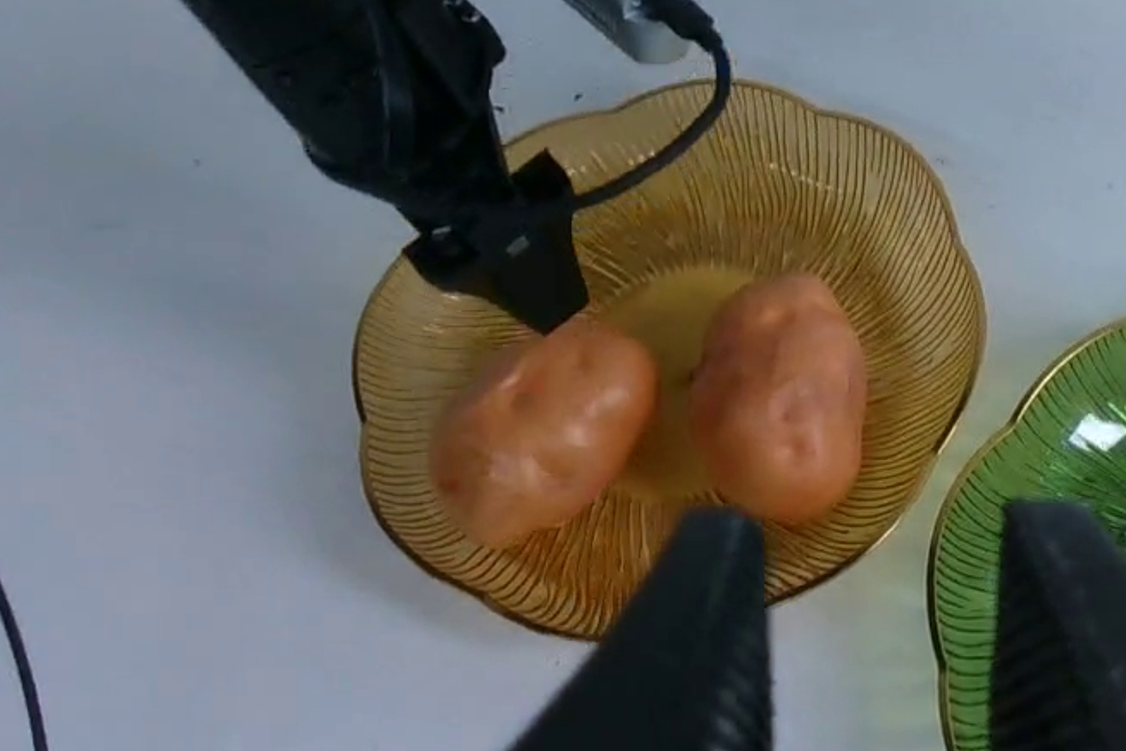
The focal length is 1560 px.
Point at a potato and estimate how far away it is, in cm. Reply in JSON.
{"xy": [543, 424], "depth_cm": 53.4}
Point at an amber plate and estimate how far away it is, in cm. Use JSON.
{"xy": [803, 192], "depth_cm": 64.0}
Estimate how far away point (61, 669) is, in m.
0.58
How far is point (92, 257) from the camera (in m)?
0.69
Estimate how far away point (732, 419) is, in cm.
53.1
